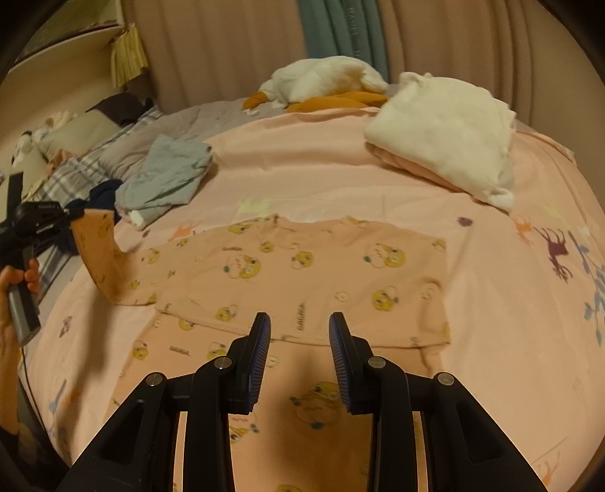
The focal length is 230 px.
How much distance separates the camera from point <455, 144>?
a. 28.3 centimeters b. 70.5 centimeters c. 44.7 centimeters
a.
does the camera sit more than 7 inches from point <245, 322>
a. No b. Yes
b.
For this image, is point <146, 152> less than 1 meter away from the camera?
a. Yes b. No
a.
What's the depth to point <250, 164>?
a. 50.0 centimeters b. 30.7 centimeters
a.
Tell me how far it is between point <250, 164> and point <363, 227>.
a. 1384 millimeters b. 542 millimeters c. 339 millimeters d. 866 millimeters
c.
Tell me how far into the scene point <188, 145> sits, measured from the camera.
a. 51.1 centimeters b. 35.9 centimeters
a.
